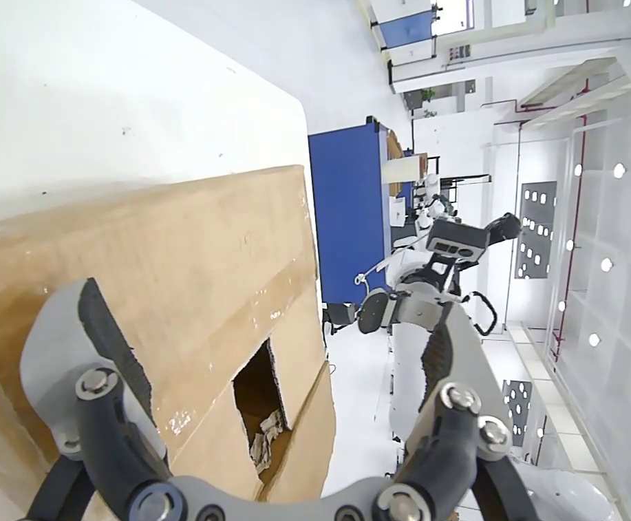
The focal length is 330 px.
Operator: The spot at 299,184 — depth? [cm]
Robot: 30.9 cm
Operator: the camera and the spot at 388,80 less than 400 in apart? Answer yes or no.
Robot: yes
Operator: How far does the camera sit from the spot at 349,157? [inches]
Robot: 44.9 in
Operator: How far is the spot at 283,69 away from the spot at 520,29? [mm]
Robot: 5929 mm
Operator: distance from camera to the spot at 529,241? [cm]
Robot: 829.1 cm
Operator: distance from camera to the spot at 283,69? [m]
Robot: 2.410 m
